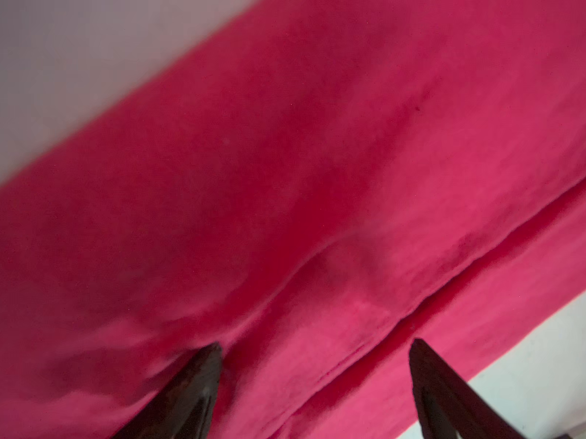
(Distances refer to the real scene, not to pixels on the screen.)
Q: dist the spot at (549, 371) to the spot at (468, 250)?
A: Somewhere around 25.4 cm.
Q: depth check: the spot at (551, 389) vs the spot at (468, 250), which is farther
A: The spot at (551, 389) is farther.
Q: So how far is the spot at (526, 122) from the spot at (523, 289)?
A: About 11.0 cm.
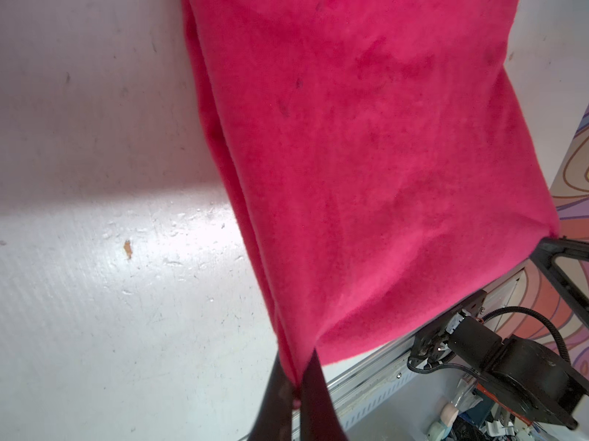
Q: dist the spot at (553, 278) to the spot at (27, 76)?
A: Somewhere around 31.4 cm.
Q: depth check: the spot at (113, 142) vs the spot at (553, 278), which is farther
A: The spot at (553, 278) is farther.
Q: So how far is the spot at (222, 236) from the spot at (244, 301)?
A: About 5.4 cm.
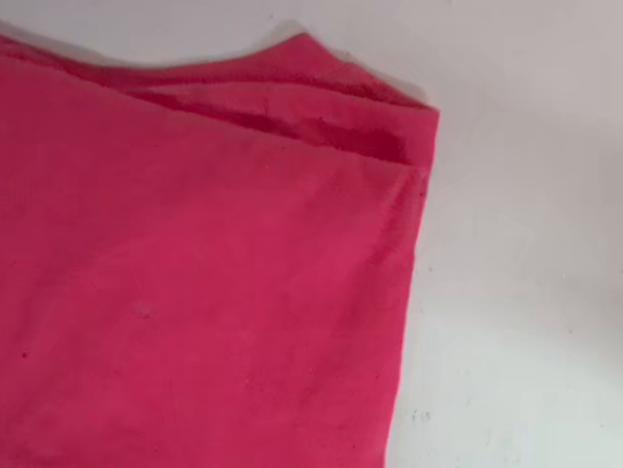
Q: dist the spot at (553, 72) to the spot at (311, 319)?
A: Somewhere around 16.5 cm.
Q: So how far is the spot at (290, 87) from the spot at (406, 458)?
A: About 15.4 cm.
